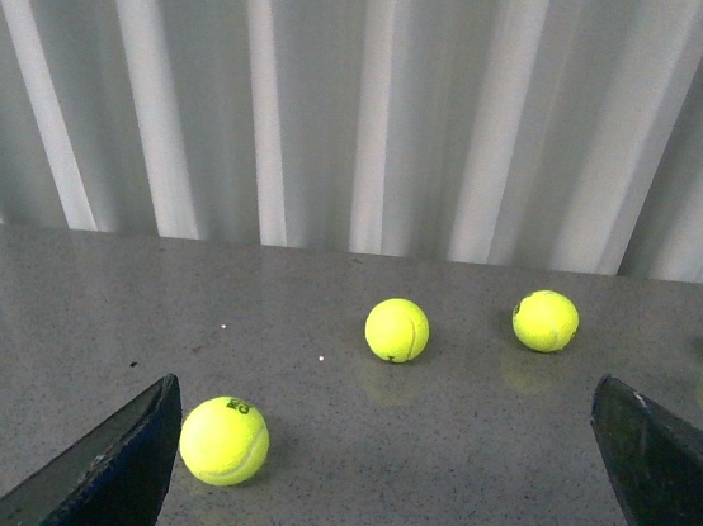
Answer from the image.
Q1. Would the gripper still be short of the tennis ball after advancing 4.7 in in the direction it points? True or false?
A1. True.

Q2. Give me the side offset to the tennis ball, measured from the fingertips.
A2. Left 3.5 in.

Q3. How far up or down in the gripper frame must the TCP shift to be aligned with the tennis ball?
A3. Down 8.2 in.

